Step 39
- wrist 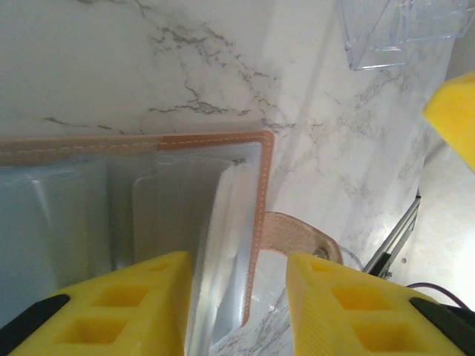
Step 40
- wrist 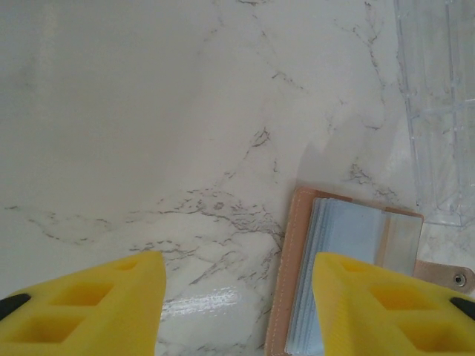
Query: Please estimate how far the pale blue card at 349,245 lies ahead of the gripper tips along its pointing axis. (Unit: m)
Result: 0.072
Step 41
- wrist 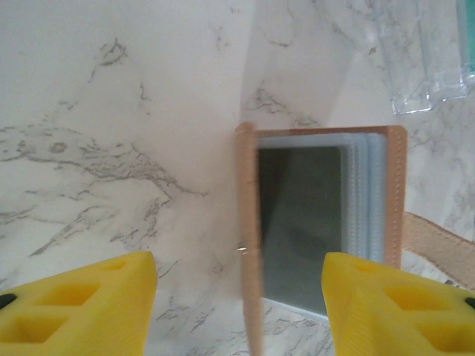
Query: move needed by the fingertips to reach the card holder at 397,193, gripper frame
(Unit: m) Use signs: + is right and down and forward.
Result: +0.072, -0.001, +0.044
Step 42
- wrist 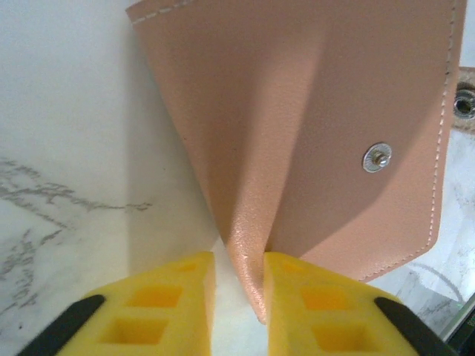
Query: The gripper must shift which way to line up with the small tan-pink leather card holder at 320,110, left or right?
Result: right
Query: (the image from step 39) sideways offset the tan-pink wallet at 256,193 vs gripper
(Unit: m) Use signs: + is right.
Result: +0.008
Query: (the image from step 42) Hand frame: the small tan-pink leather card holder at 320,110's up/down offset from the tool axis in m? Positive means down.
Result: -0.052
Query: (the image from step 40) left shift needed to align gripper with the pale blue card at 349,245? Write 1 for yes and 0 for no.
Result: 0
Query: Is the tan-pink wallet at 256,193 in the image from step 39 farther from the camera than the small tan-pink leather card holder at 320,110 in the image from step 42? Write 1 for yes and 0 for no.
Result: 1
